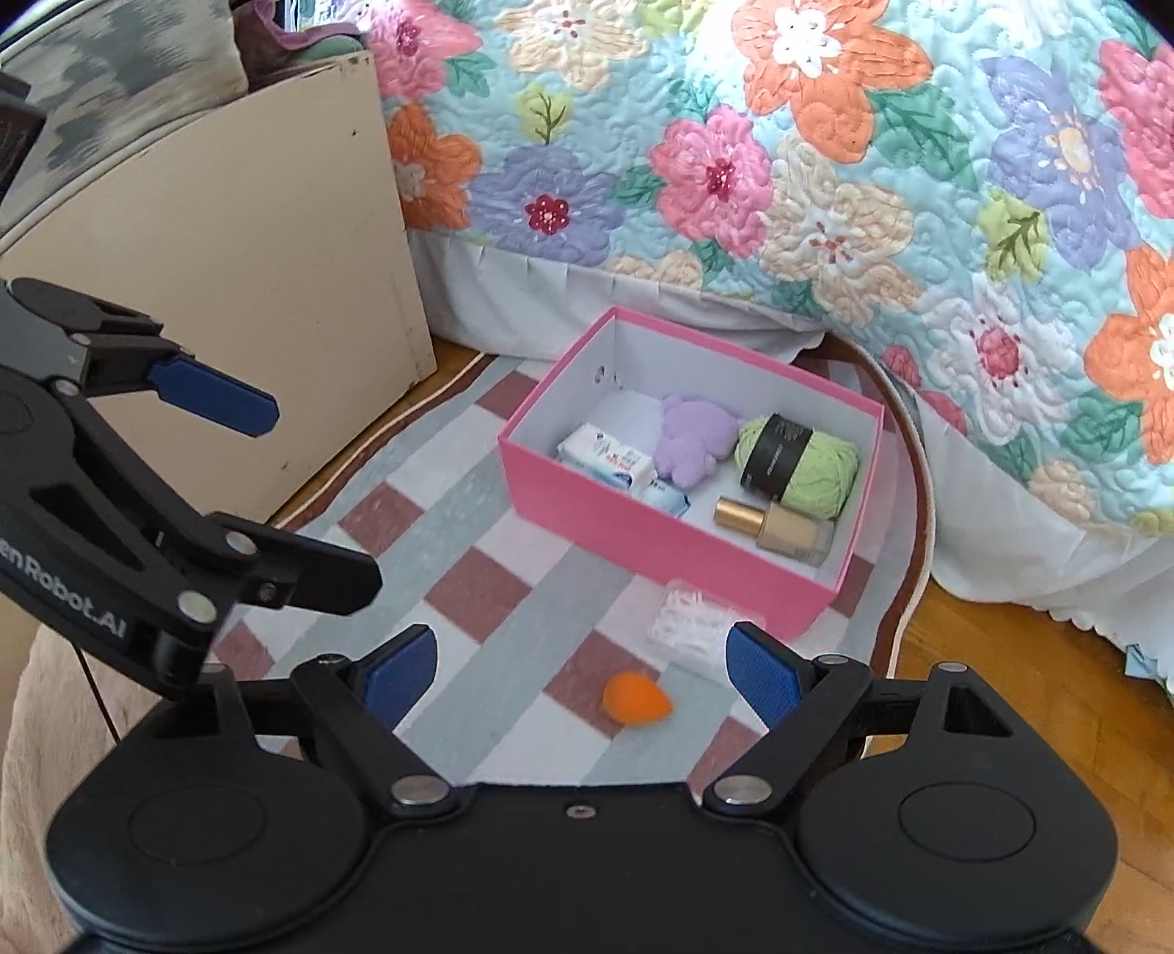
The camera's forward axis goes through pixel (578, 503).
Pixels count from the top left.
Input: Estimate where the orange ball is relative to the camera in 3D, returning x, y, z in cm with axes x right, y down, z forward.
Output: [3.9, 13.9, 37.9]
